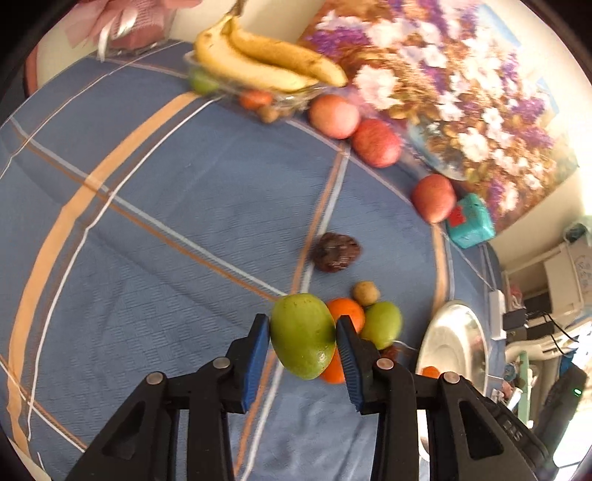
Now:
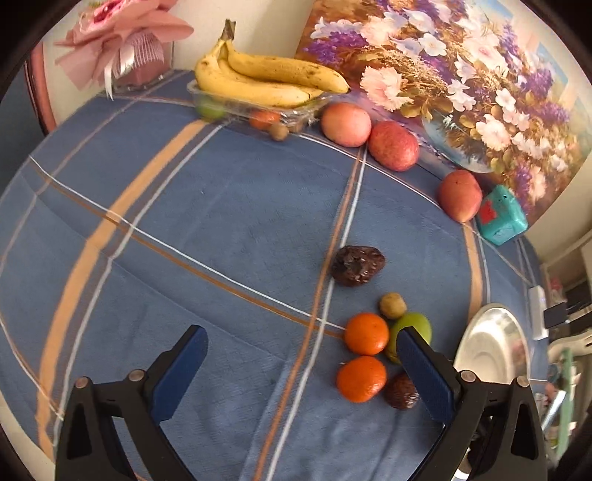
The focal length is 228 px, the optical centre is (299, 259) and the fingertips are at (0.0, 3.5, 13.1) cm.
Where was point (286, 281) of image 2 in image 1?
[267, 261]
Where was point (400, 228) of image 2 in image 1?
[375, 221]
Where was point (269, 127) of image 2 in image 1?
[259, 109]
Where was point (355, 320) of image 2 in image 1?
[332, 304]
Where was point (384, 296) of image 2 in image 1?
[359, 283]
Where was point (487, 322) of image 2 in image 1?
[449, 317]
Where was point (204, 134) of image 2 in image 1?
[194, 107]
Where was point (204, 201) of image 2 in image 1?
[190, 175]
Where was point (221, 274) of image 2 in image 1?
[204, 251]
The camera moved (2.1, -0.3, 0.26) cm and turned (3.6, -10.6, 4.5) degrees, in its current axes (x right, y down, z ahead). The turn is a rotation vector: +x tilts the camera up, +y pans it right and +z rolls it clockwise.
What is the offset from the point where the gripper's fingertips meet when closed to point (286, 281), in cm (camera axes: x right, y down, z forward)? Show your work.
In image 1: (267, 261)
Lens distortion: small
Corrected for the turn = (267, 261) rotated by (-3.6, 10.6, -4.5) degrees = (310, 276)
Shift in x = 310 - 286 = 24 px
Pixels from centre = 310 - 299 = 11 px
Depth = (focal length · move right - pixels from centre · move ahead) / shift = (228 · 2.1 - 11 · 0.26) / 24 = (478.8 - 2.86) / 24 = 475.94 / 24 = 19.8 cm
Right of the camera = (x - centre x) · depth / focal length = (286 - 299) · 19.8 / 228 = -1.1 cm
Down from the camera = (y - centre y) · depth / focal length = (281 - 259) · 19.8 / 228 = 1.9 cm
From the fingertips = (right, down, depth) - fingertips = (-1.1, 1.9, 19.8) - (0.0, 3.5, 13.1) = (-1.1, -1.6, 6.7) cm
Between the fingers? no
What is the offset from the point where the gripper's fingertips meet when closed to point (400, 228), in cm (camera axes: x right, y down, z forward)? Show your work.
In image 1: (375, 221)
Lens distortion: too large to triangulate
Estimated depth ≈ 24.8 cm
Right of the camera ≈ 11.9 cm
Down from the camera ≈ -3.7 cm
From the fingertips = (right, down, depth) - fingertips = (11.9, -3.7, 24.8) - (0.0, 3.5, 13.1) = (11.9, -7.2, 11.7) cm
Between the fingers? no
